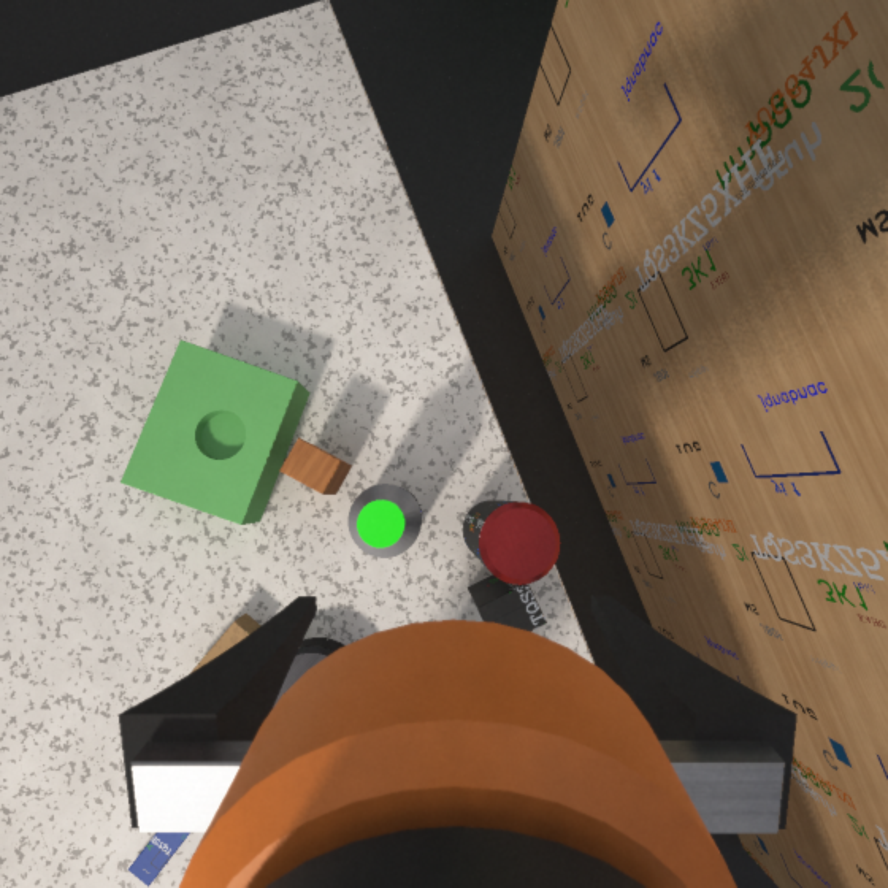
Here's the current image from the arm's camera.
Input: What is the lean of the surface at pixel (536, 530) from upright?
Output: 90 degrees
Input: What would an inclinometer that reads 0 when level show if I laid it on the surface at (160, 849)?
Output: 0 degrees
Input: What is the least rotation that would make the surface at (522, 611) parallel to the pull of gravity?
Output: 90 degrees
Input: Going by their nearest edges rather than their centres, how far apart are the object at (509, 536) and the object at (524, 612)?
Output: 1.0 centimeters
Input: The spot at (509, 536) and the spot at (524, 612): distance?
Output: 8.1 centimeters
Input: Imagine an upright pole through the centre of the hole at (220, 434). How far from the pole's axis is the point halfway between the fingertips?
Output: 18.8 centimeters
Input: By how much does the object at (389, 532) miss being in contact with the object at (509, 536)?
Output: 3.7 centimeters
